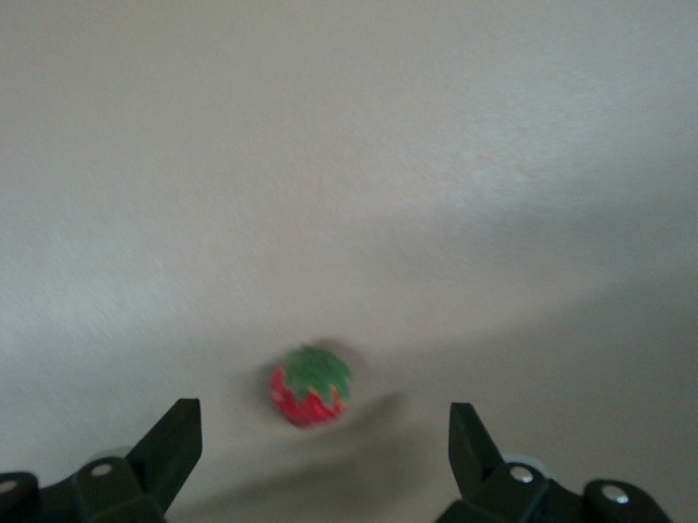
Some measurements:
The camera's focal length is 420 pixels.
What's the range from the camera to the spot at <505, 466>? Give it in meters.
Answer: Roughly 0.109 m from the viewpoint.
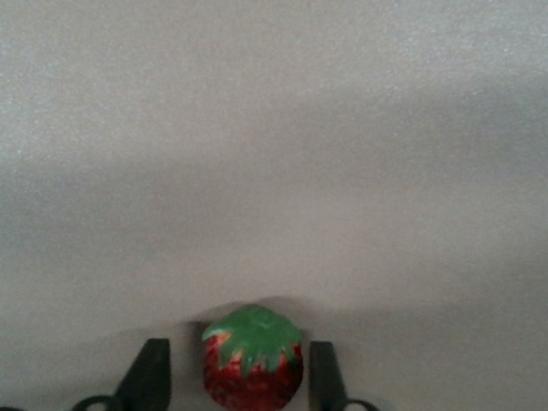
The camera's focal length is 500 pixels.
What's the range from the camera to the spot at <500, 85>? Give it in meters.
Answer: Roughly 0.155 m from the viewpoint.
